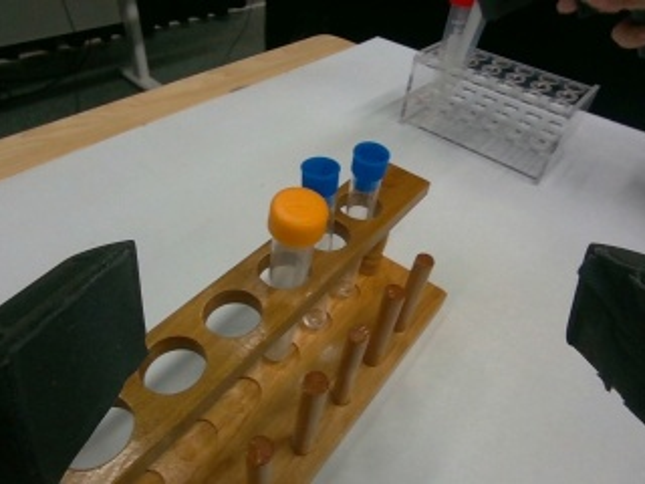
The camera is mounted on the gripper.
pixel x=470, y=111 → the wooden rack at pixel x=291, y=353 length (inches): 12.0
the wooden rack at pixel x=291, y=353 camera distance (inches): 9.3
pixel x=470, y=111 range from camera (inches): 16.6
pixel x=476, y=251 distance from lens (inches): 13.2
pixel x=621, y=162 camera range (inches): 17.8
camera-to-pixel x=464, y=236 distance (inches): 13.6
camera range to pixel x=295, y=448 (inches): 7.7
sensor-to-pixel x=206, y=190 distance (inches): 14.0
